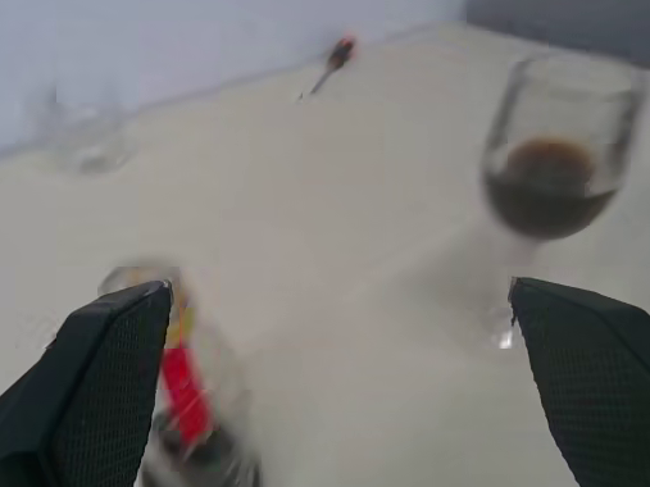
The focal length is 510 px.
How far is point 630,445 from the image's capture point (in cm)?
7.1

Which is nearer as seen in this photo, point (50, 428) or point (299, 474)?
point (50, 428)

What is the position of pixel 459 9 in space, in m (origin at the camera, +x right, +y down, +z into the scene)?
(0.253, -0.441, 0.963)

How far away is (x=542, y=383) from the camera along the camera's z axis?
9.5 centimetres

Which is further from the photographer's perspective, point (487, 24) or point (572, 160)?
point (487, 24)

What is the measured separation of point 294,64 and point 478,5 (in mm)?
403

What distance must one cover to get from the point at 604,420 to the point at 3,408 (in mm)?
83

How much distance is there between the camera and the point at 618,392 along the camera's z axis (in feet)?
0.240

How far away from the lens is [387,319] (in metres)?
0.360

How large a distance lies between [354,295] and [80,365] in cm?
31.9

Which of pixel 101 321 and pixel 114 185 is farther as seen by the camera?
pixel 114 185

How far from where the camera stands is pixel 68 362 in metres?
0.066

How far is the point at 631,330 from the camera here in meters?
0.075

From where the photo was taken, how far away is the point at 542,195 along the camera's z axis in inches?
10.60

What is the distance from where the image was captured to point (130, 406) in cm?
7.9

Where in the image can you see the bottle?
[190,450]

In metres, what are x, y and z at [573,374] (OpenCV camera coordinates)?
(0.041, 0.022, 0.084)
